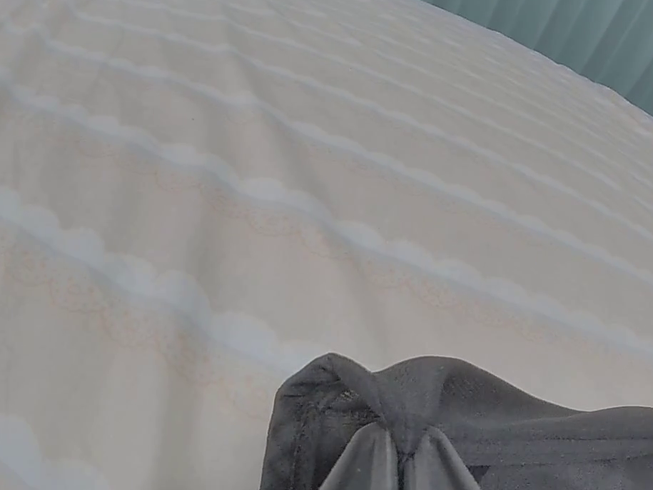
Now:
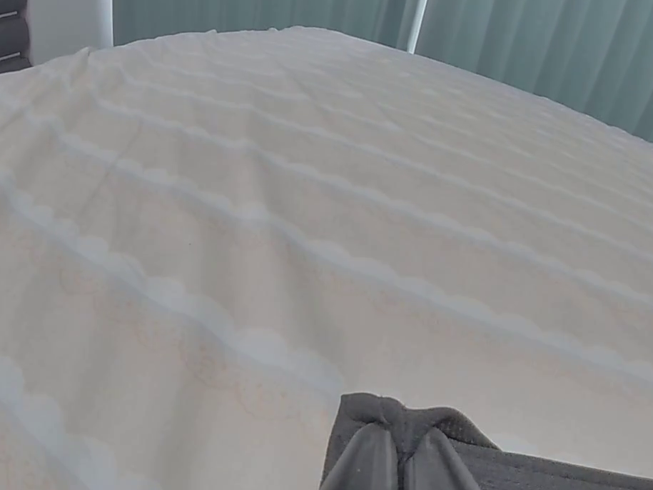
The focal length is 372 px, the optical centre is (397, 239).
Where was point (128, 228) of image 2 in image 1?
[132, 111]
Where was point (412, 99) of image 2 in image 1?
[371, 22]
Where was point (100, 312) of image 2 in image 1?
[121, 170]
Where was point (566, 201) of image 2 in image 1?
[507, 116]
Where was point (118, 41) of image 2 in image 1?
out of view
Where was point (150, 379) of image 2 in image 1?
[174, 214]
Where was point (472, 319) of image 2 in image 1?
[426, 186]
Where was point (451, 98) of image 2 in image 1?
[407, 24]
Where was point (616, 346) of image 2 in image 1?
[543, 220]
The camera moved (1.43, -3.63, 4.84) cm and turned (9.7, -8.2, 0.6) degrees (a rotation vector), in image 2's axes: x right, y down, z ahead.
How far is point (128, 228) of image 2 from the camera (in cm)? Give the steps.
In image 1: (132, 111)
Lens distortion: too large to triangulate
Depth ~ 18.0 cm
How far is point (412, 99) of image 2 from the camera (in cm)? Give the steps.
In image 1: (371, 22)
Lens distortion: too large to triangulate
Depth ~ 51.8 cm
